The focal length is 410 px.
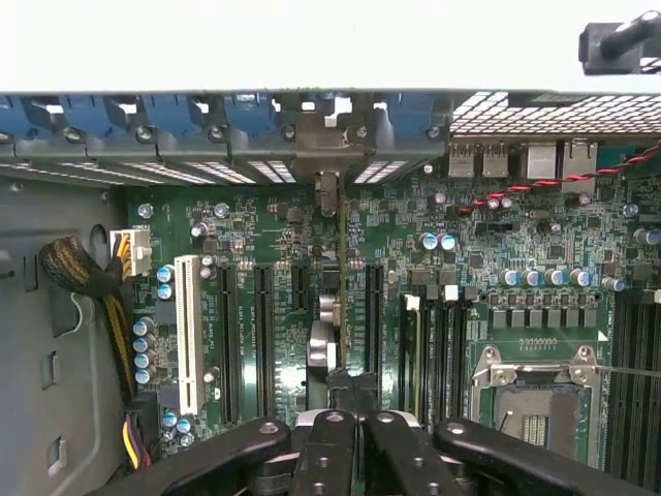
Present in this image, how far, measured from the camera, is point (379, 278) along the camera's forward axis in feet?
0.729

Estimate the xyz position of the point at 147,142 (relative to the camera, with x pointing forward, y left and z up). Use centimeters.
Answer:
(11.3, 5.1, 3.1)

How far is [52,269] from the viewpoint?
0.154 metres

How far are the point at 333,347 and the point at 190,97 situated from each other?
10.2 centimetres

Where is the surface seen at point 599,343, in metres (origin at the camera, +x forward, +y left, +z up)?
(0.232, -0.156, -0.052)

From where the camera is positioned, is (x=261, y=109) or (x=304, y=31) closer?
(x=304, y=31)

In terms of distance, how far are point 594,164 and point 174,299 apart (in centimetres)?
22.6

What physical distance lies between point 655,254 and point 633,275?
0.019 metres

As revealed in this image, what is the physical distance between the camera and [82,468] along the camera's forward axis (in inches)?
7.48

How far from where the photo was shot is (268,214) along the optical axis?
0.732 ft

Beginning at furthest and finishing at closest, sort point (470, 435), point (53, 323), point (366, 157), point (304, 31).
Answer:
point (53, 323) → point (366, 157) → point (470, 435) → point (304, 31)

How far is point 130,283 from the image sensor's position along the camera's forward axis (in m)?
0.222

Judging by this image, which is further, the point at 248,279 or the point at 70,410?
the point at 248,279

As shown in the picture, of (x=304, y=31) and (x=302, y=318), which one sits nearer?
(x=304, y=31)

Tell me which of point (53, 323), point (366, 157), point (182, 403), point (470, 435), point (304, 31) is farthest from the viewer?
point (182, 403)

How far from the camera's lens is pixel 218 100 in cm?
11.1

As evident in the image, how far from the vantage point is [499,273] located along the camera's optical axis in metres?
0.227

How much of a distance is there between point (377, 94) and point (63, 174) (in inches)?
4.75

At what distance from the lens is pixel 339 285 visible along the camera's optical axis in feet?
0.526

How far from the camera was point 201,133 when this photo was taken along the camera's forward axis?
4.45 inches

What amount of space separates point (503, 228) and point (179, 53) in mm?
187

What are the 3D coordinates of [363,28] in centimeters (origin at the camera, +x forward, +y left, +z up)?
(7.2, -0.6, 4.0)

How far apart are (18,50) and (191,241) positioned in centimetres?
15.6
